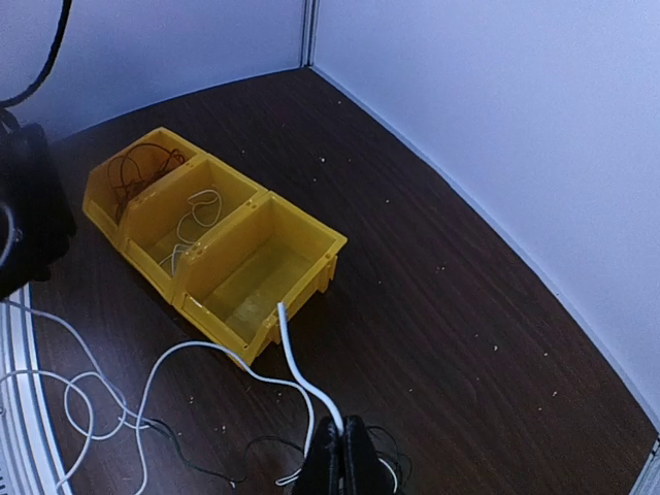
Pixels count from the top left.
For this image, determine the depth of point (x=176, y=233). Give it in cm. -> I'd estimate 46.4 centimeters.
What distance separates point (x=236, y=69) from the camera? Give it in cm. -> Looks like 78.9 centimeters.
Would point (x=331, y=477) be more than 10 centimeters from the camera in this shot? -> Nope
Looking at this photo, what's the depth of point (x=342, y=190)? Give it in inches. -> Maybe 22.1 inches.
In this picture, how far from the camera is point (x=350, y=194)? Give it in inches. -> The camera is 22.0 inches from point (x=350, y=194).
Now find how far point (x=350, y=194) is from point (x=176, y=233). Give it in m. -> Approximately 0.274 meters.
